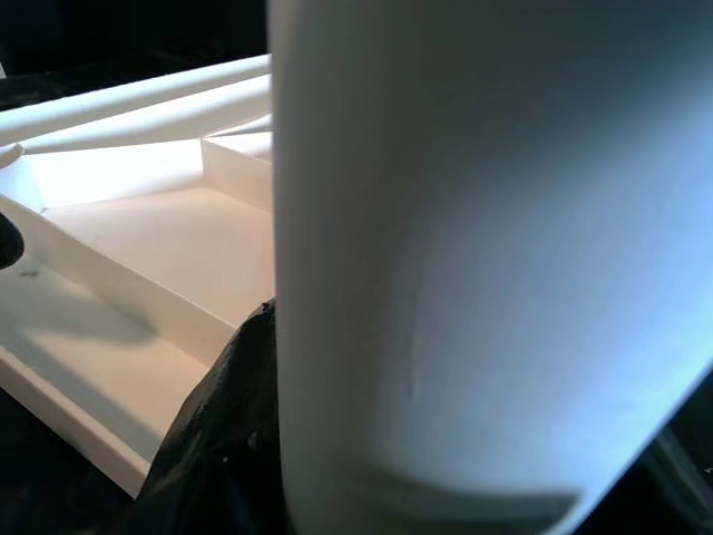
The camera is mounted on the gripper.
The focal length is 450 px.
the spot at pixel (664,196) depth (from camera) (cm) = 4.8
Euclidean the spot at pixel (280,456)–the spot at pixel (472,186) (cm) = 4.3
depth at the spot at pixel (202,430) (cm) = 6.1
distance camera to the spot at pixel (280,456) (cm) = 6.1
